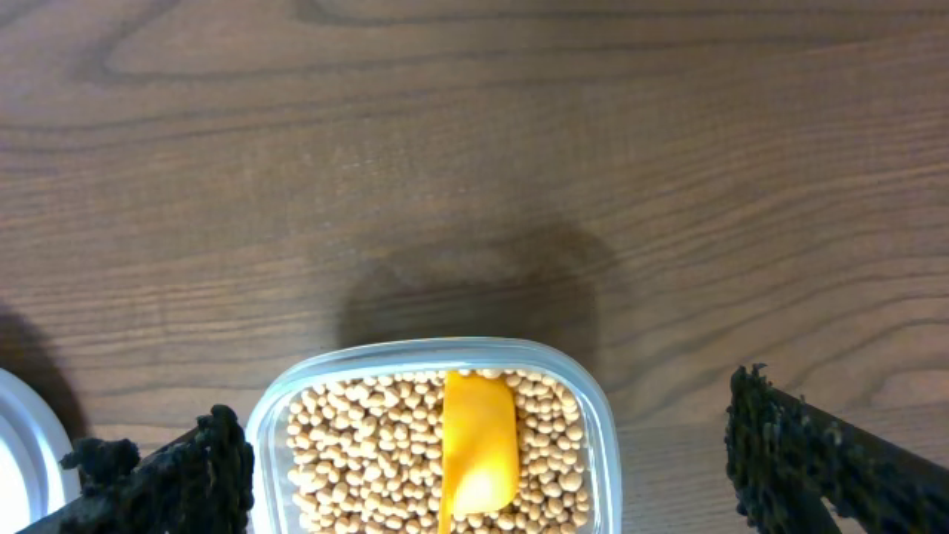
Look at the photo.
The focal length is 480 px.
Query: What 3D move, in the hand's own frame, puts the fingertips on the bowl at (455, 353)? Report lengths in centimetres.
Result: 0.7 cm left, 5.0 cm down, 10.1 cm forward
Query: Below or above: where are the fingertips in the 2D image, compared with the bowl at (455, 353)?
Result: Below
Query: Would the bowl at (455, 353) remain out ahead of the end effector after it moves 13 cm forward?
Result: No
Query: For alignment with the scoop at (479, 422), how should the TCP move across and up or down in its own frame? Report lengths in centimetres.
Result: 0.4 cm right, 7.8 cm down
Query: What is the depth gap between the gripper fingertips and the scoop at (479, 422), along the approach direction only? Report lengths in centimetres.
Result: 9.1 cm
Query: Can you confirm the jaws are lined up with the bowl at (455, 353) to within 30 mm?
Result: No
